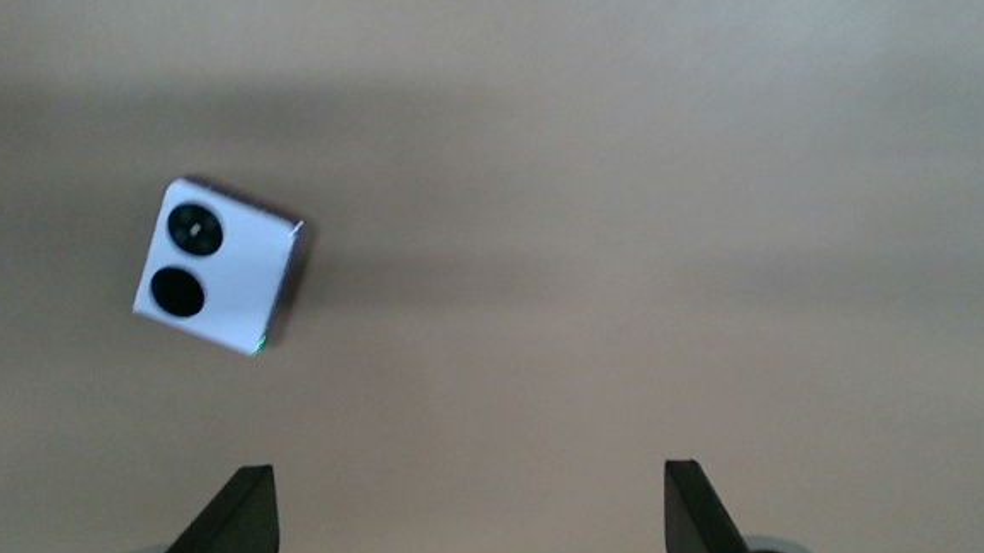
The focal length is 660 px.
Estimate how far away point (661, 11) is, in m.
0.34
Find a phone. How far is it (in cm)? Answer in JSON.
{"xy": [213, 269], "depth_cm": 36.2}
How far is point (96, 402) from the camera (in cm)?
40.7
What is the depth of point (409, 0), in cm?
33.9
